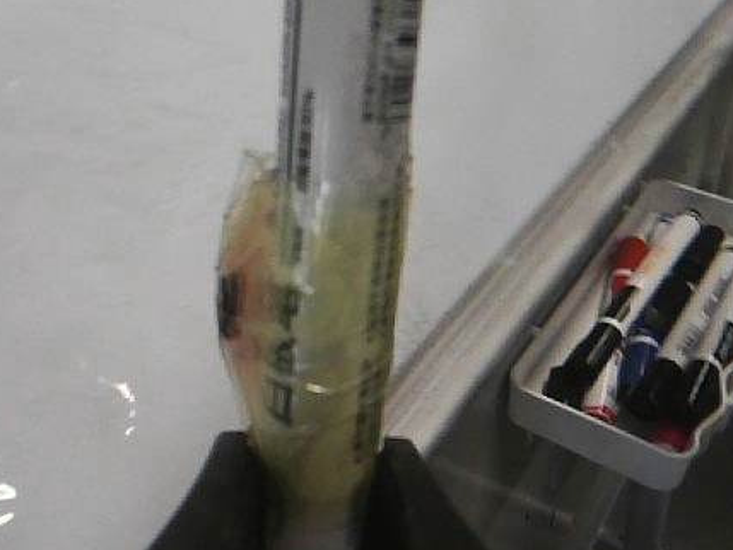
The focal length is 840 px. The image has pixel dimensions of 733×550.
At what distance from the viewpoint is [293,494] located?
101mm

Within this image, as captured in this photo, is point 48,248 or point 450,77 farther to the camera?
point 450,77

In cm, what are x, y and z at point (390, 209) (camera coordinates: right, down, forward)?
(0.3, -0.7, 8.9)

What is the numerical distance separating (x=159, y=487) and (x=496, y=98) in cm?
15.3

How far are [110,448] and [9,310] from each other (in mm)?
32

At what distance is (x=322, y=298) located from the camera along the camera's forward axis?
0.09m

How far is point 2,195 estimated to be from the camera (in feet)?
0.52

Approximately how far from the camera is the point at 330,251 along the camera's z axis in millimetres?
88

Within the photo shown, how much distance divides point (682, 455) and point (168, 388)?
0.27m

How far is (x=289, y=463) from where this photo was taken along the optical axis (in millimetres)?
99

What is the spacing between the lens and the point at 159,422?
165 mm

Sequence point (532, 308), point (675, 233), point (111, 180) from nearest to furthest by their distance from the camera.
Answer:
point (111, 180)
point (532, 308)
point (675, 233)

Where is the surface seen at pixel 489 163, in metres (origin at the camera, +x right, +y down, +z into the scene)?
(0.035, -0.032, 0.245)

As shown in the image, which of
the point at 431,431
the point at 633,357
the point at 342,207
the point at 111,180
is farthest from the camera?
the point at 633,357

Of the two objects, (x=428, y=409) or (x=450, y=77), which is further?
(x=450, y=77)

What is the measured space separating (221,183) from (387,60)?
0.366 feet

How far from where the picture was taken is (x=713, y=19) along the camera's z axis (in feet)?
1.12

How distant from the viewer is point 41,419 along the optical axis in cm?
15.2

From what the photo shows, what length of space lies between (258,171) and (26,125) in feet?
0.30

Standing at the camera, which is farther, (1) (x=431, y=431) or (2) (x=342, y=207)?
(1) (x=431, y=431)

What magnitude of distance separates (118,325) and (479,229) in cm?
10.9

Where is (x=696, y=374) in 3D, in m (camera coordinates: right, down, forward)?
(0.150, 0.046, 0.398)

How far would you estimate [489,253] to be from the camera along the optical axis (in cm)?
23.6
